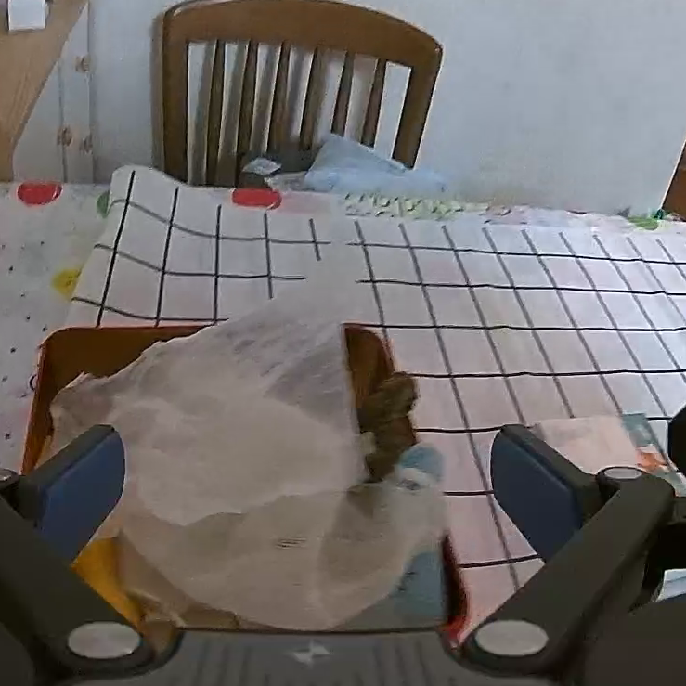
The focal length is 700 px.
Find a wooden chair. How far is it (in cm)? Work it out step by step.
Pixel: (298, 86)
Endpoints: (153, 89), (433, 89)
Apparent size = 433 - 153 = 280 px
True size: about 46.4 cm
Distance from the camera = focal length * true size / apparent size = 700 * 46.4 / 280 = 116.0 cm
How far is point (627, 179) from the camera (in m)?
1.472
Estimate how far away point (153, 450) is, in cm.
26.7
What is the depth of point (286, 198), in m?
0.610
